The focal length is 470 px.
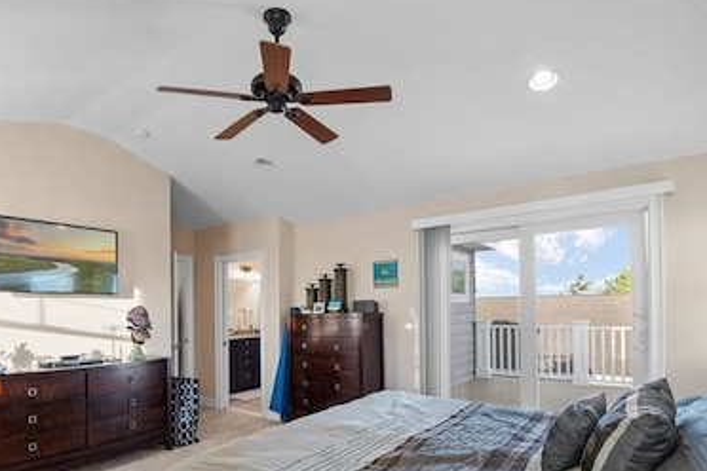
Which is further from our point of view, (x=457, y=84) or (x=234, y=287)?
(x=234, y=287)

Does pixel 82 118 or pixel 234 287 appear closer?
pixel 82 118

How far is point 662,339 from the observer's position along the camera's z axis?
377cm

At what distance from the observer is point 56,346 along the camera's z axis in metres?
3.73

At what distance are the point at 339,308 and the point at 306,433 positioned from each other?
3.17m

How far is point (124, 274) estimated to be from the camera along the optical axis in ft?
14.2

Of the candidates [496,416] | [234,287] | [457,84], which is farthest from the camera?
[234,287]

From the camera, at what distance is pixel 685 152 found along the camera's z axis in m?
3.87

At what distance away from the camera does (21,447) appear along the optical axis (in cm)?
298

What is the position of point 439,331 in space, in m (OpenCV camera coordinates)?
(0.89, 1.05, 5.00)

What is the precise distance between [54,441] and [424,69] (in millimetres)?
3716

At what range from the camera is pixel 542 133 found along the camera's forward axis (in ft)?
12.6

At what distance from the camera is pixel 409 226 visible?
5.06 metres

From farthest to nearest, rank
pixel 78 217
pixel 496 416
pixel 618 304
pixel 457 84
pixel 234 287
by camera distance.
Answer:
pixel 234 287, pixel 618 304, pixel 78 217, pixel 457 84, pixel 496 416

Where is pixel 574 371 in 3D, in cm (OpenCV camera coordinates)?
(274, 175, 601)

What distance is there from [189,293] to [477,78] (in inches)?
173

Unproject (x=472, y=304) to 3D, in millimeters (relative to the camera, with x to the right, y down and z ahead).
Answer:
(1616, 1021, 6691)

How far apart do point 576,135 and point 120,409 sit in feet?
13.7

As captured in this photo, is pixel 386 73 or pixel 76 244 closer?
pixel 386 73

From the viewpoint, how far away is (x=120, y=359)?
3851mm

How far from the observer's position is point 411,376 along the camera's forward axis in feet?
16.1

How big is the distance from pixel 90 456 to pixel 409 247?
138 inches

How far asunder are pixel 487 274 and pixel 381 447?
16.1 feet
